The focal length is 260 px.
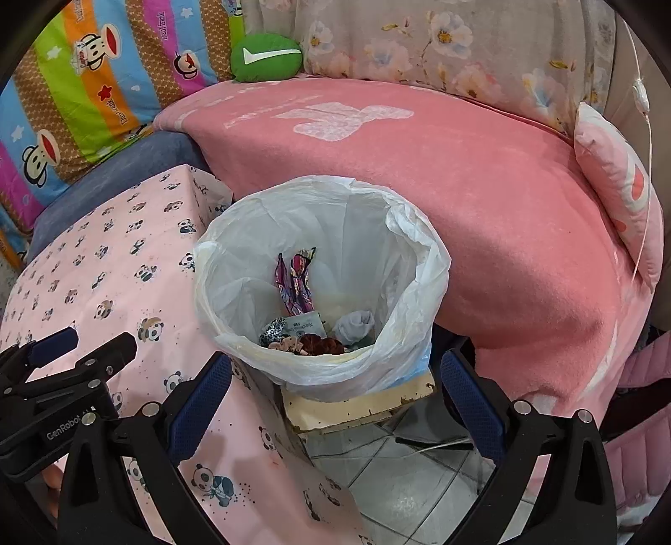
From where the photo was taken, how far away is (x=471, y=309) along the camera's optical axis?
309 mm

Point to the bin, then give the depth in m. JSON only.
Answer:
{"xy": [319, 276], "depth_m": 0.434}

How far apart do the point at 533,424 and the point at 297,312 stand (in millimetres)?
360

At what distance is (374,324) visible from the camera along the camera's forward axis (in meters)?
0.402

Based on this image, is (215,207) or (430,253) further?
(215,207)

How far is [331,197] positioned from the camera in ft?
1.081

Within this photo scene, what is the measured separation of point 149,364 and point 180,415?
18.1 centimetres

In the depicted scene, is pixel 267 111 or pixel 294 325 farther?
pixel 267 111

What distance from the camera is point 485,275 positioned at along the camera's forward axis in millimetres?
266

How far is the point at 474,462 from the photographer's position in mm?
667

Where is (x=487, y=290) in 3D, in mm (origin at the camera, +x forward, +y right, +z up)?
(274, 179, -10)

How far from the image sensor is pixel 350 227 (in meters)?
0.356

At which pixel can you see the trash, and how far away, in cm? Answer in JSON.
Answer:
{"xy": [310, 336], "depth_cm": 36.8}

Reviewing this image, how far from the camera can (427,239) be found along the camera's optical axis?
0.809 feet

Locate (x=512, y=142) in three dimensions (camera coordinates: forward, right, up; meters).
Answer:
(0.393, 0.366, 0.293)

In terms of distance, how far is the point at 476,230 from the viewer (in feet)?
0.826

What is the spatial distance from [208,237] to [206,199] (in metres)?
0.362

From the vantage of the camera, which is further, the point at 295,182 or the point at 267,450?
the point at 295,182

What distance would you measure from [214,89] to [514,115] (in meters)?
1.184
